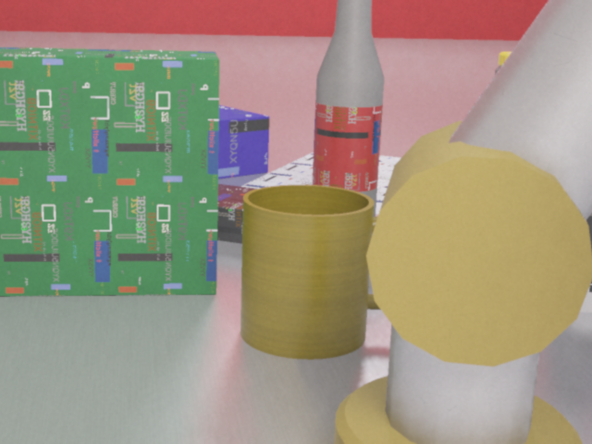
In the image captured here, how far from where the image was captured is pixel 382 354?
1.744 feet

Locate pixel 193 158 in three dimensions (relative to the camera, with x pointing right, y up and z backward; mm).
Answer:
(-70, 43, -591)

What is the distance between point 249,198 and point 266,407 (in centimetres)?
14.0

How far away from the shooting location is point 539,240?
0.31 metres

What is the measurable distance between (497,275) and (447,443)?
0.260 ft

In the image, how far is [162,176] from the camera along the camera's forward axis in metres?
0.59

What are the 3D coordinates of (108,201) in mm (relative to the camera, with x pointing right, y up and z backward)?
(-128, 14, -591)

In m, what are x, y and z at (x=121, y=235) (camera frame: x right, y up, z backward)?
(-0.121, -0.009, -0.599)

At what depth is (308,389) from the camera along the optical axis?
481 millimetres

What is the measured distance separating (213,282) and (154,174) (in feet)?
0.29

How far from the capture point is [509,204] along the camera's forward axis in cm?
31.1

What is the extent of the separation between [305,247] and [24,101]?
8.53 inches

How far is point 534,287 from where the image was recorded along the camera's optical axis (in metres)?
0.32

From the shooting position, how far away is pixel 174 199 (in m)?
0.60

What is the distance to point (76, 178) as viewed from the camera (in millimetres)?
584

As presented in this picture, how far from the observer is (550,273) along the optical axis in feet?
1.03
